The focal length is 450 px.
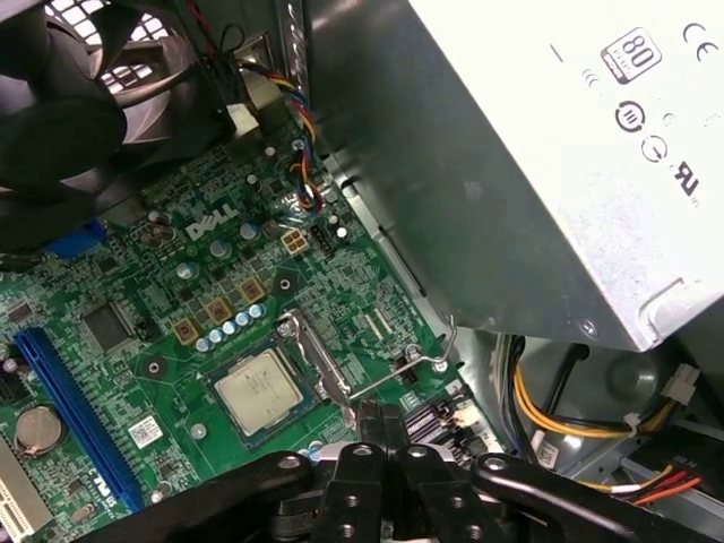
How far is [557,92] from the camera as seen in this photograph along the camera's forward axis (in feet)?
0.30

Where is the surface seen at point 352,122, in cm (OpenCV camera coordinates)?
(-0.3, -6.2, 17.8)

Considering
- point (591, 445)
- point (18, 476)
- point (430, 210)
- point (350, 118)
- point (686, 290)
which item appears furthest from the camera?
point (591, 445)

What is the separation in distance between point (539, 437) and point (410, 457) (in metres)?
0.15

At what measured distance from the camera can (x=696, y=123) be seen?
0.09m

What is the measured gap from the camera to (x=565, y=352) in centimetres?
24.5

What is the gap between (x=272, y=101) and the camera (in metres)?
0.20

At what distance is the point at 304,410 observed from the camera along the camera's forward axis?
0.22m

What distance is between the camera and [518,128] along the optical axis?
0.09 metres

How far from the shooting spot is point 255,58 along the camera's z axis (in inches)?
7.89

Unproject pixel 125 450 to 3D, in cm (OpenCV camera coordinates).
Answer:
(-11.4, 8.3, 21.5)

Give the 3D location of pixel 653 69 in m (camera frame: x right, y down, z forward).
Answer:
(0.061, -0.044, 0.092)

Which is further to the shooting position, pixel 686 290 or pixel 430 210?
pixel 430 210

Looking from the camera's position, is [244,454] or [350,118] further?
[244,454]

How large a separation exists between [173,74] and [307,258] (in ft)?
0.34

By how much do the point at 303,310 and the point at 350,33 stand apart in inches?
5.24

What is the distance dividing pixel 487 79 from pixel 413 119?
0.04 metres

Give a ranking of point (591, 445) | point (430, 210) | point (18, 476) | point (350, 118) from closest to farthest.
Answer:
point (430, 210), point (350, 118), point (18, 476), point (591, 445)

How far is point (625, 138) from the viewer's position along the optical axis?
3.58 inches

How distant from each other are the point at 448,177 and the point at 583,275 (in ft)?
0.16

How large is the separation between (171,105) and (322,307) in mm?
113

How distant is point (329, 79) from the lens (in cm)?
17.0
